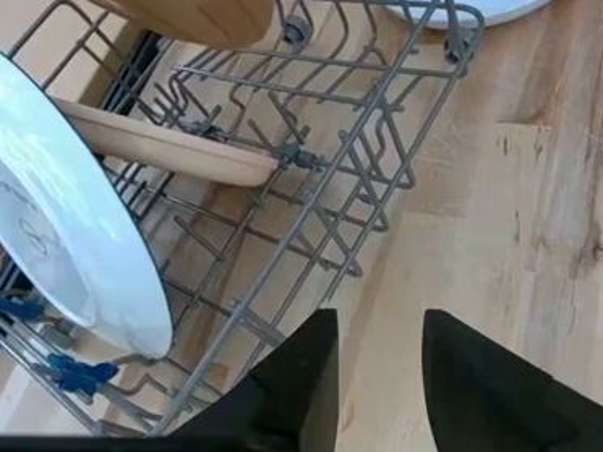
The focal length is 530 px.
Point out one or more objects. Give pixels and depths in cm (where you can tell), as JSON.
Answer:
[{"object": "white plate", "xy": [54, 191], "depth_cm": 24.7}, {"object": "peach-tan dish", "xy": [174, 148]}]

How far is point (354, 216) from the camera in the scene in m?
0.391

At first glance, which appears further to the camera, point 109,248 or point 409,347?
point 409,347

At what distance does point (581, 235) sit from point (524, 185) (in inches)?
2.00

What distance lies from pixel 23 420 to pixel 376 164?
344 millimetres

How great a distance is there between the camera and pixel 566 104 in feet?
1.205

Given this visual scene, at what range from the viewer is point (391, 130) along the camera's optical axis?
0.374 m

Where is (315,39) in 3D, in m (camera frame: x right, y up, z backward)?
(0.013, 0.175, -0.499)

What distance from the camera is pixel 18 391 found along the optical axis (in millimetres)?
431

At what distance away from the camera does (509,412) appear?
0.062 meters

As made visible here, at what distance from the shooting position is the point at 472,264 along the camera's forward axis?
0.339 metres

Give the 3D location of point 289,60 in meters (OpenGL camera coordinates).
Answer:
(-0.011, 0.153, -0.493)

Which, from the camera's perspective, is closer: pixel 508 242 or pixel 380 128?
pixel 508 242

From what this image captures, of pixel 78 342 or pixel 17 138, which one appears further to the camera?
pixel 78 342

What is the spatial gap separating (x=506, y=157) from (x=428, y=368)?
0.308 m

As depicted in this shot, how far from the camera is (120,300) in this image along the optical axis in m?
0.253

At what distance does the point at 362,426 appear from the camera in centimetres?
31.4

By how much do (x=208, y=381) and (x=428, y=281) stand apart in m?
0.169
